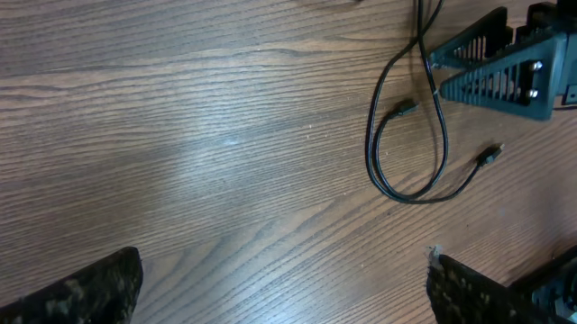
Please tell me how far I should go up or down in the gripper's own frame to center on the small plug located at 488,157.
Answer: down by 8.7 centimeters
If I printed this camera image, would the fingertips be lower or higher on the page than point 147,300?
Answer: higher
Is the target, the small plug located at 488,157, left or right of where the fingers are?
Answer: right
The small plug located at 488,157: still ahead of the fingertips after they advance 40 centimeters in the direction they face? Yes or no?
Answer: no
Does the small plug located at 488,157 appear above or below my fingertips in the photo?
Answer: above
